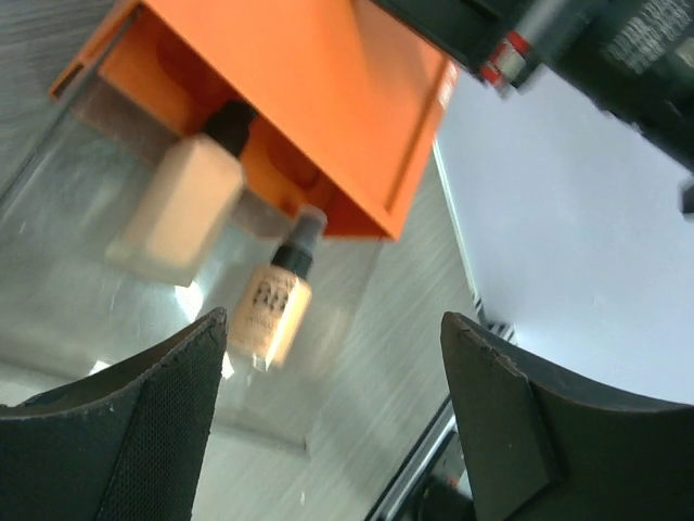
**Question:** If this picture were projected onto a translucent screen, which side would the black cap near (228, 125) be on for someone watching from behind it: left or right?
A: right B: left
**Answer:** A

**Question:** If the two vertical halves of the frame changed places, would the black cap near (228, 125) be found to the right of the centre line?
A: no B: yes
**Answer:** B

